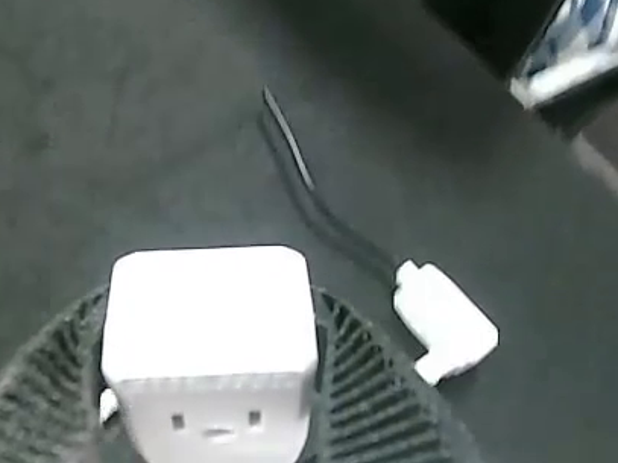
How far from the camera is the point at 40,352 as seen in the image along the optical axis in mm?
101

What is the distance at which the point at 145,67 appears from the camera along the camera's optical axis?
1.300 feet

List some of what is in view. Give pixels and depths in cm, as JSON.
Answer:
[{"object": "outlet socket", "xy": [213, 366], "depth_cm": 10.7}, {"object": "loose plug", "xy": [447, 324], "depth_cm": 36.3}]

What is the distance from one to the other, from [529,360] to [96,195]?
24.9 centimetres

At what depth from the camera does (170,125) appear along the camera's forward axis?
0.386 metres

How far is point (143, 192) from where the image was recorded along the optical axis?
14.42 inches

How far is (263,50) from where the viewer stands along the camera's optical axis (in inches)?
16.69

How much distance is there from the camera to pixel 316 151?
1.334 feet

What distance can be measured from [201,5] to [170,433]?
35.4 centimetres

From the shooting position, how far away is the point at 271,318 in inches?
4.46

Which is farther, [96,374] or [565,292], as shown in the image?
[565,292]

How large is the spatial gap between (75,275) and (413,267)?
0.177 m

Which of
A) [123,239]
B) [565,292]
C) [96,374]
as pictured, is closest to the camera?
[96,374]

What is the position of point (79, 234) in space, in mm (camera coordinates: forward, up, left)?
(348, -2, 118)

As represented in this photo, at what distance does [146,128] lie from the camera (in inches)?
15.01

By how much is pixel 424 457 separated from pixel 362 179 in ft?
1.057

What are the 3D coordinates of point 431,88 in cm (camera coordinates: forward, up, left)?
(44.8, 9.2, -7.9)

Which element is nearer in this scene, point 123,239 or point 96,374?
point 96,374
